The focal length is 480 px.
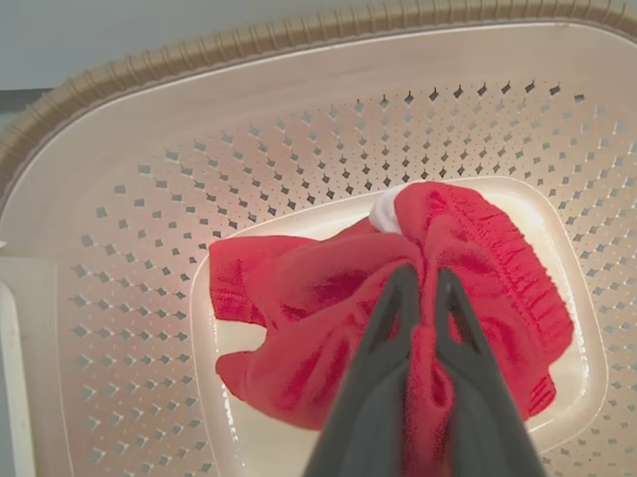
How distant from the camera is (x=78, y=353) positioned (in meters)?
0.217

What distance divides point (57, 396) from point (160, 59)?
12.9cm

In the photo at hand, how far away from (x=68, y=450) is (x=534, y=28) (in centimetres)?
24.1

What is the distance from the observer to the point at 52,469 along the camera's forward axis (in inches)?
7.47

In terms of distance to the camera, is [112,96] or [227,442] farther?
[227,442]

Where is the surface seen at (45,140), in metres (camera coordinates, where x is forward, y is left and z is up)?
(0.185, 0.093, 0.034)

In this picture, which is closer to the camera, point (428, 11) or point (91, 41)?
point (428, 11)

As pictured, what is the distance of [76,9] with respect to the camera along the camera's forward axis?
0.237 meters

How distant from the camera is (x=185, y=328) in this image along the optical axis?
282mm

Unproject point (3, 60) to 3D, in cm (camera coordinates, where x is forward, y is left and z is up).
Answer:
(27.9, 16.4, 9.4)

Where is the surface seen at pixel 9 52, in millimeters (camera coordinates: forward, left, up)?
(272, 157, 96)

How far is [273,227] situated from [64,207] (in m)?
0.118

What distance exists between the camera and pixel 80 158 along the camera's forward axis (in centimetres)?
19.9

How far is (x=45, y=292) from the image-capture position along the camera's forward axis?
0.670ft

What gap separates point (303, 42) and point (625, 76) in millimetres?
133

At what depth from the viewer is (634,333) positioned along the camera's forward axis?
0.210 metres

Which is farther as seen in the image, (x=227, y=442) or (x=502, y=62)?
(x=227, y=442)

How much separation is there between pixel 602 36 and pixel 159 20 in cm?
20.4

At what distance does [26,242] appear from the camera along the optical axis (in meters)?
0.195

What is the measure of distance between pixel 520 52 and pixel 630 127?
6.0 centimetres

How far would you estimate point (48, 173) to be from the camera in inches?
7.60
